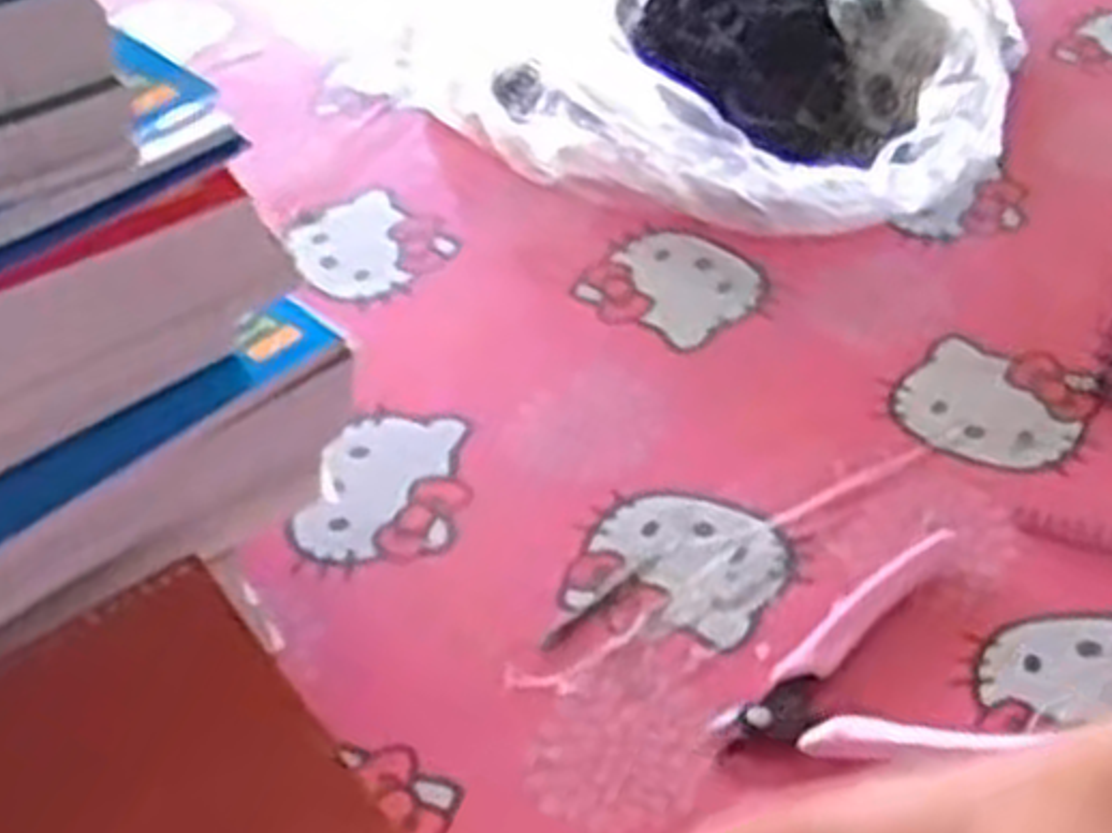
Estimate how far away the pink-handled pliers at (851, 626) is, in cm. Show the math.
Edge pixels: (713, 732), (1037, 734)
Real size across the view: about 11.6 cm
Size in pixels = sqrt((1037 - 713)^2 + (734 - 732)^2) = 324 px
Focal length: about 1680 px
Distance = focal length * real size / size in pixels = 1680 * 11.6 / 324 = 60.1 cm
